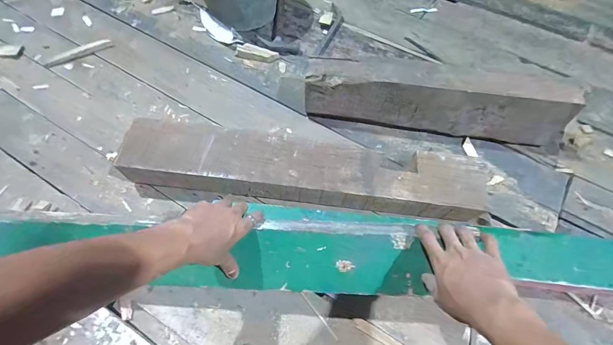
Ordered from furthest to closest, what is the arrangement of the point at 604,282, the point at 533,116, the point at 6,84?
1. the point at 6,84
2. the point at 533,116
3. the point at 604,282

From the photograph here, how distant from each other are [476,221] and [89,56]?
1.042 metres

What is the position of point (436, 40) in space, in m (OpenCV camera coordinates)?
(0.386, -0.392, 0.954)

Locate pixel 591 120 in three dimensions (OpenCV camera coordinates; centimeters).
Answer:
(76.1, -13.8, 86.2)

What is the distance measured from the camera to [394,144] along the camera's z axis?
76.3 centimetres

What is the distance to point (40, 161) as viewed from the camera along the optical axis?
2.282ft

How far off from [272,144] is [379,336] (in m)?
0.395

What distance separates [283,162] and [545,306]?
0.544 metres

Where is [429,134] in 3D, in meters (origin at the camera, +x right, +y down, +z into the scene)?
(0.303, -0.093, 0.794)

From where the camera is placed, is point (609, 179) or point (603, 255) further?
point (609, 179)

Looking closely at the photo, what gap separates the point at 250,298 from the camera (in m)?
0.569

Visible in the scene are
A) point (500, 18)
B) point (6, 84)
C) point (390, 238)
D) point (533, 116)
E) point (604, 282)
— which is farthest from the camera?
point (500, 18)

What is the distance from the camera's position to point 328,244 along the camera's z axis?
500mm

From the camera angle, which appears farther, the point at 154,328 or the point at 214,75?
the point at 214,75

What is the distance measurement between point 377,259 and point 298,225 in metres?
0.135

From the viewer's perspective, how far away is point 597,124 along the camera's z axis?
0.854 metres

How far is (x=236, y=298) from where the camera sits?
0.565 m

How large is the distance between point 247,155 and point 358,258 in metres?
0.282

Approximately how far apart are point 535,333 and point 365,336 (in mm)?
303

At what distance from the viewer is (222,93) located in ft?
2.709

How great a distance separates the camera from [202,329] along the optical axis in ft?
1.787

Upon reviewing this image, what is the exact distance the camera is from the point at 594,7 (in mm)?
1117

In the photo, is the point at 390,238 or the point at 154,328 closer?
the point at 390,238
